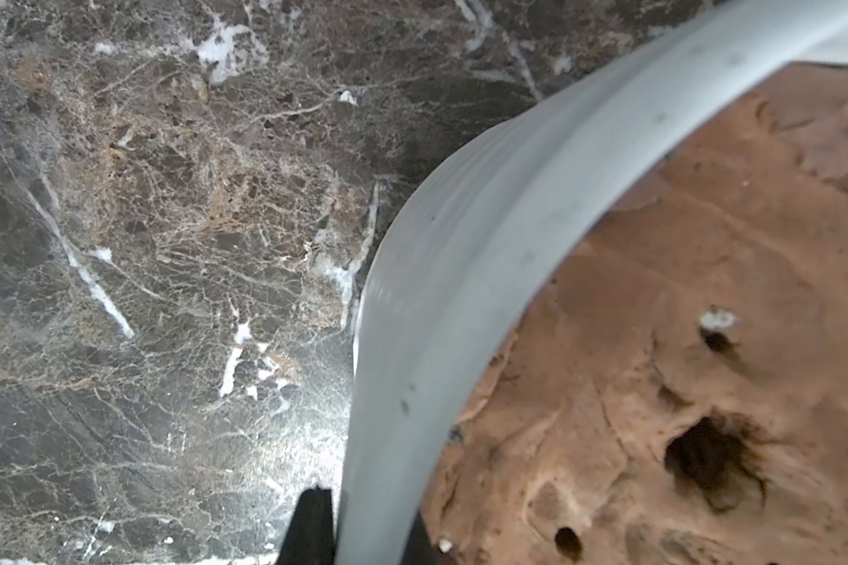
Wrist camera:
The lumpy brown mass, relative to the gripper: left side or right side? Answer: Relative to my fingers, the lumpy brown mass is on my right.
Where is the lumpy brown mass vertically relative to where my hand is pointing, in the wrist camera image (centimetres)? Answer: To line the gripper up with the lumpy brown mass in its own frame, it must move 0.5 centimetres down.
